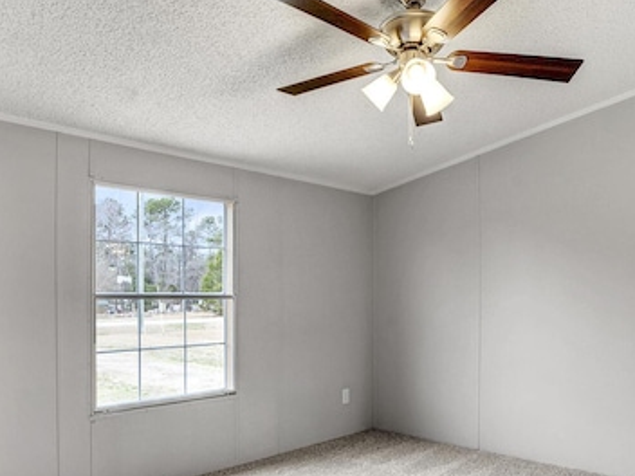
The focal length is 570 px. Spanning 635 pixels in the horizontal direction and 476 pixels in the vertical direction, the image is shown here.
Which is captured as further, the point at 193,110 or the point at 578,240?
the point at 578,240

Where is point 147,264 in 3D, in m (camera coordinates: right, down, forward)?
(-1.07, 0.17, 3.57)

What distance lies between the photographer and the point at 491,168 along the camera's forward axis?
441 cm

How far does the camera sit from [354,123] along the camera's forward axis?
3665 millimetres

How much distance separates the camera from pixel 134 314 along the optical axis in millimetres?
3482

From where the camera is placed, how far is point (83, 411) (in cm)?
318

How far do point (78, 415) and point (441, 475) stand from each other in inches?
91.2

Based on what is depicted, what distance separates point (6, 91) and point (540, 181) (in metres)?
3.37

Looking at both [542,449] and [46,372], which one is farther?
[542,449]

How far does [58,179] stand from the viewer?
3.21m

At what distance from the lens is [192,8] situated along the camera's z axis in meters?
2.28

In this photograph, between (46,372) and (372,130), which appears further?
(372,130)

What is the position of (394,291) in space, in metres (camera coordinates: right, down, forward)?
(0.66, 0.47, 4.97)

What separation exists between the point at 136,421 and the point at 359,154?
2.36m

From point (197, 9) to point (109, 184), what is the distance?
150cm

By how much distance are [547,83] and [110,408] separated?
3.18 meters

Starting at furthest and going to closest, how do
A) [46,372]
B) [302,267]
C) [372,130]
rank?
[302,267], [372,130], [46,372]

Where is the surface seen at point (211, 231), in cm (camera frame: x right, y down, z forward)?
(-74, -4, 400)

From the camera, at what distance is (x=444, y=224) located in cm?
465

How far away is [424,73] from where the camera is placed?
2270 millimetres

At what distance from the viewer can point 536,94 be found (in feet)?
11.7

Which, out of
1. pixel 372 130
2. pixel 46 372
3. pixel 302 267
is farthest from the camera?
pixel 302 267

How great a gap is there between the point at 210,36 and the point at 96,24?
1.49ft
